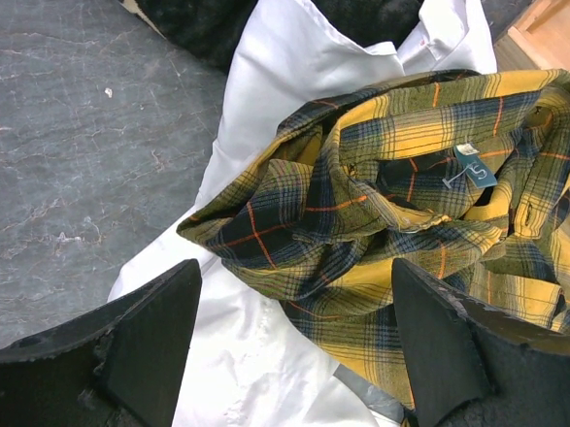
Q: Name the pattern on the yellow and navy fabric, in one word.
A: Plaid
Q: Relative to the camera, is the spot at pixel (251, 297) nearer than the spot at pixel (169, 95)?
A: yes
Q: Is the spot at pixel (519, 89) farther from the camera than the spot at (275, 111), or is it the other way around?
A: the spot at (275, 111)
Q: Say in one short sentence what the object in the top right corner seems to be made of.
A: It seems to be made of light-coloured wood.
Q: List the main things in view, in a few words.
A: Checked cloth, white cloth, black fabric, grey surface, wooden edge, gripper fingers
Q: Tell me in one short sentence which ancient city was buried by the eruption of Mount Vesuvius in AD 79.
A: The Roman city of Pompeii was buried by the eruption.
